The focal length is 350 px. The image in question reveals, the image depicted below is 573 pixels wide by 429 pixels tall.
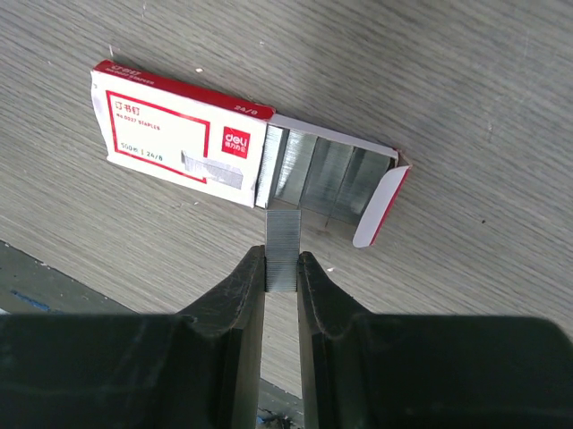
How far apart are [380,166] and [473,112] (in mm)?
32

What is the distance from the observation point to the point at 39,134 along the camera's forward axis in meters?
0.168

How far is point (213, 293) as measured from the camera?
0.094 m

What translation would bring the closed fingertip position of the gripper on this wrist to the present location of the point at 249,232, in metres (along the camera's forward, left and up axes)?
(0.016, 0.015, 0.009)

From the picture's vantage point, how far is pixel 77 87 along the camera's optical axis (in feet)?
0.475

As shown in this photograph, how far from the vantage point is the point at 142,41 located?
12.4cm

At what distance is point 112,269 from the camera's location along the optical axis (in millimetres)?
220

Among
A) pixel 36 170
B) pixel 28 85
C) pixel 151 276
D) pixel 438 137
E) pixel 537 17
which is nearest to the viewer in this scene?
pixel 537 17

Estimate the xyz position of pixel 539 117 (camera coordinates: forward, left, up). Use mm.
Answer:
(102, -74, 28)

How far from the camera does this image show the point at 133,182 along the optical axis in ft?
0.552

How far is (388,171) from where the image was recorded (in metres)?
0.117

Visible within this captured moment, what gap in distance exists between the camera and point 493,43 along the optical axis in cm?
9.5

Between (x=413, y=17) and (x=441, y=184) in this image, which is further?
(x=441, y=184)

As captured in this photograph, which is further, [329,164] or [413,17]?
[329,164]

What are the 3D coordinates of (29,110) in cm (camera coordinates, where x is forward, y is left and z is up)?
(16.0, 12.0, 4.8)

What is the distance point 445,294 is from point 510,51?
0.098 m

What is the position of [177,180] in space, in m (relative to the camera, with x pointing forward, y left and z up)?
(0.143, 0.045, 0.014)

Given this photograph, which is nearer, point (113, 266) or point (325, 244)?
point (325, 244)

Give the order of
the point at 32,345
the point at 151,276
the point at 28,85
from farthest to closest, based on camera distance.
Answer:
the point at 151,276, the point at 28,85, the point at 32,345

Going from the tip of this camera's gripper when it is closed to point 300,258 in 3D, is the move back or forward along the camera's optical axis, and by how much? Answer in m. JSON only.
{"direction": "back", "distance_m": 0.021}

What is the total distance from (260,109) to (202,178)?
1.41 inches

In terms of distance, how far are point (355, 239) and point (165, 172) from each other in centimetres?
8.1

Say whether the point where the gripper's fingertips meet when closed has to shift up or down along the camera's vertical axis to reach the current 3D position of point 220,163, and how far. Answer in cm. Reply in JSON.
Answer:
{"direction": "up", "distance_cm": 3.7}

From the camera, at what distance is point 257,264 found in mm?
121

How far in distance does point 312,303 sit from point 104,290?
204 millimetres

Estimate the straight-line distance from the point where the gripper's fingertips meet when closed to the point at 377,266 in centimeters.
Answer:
4.3

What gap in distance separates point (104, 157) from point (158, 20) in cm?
7.4
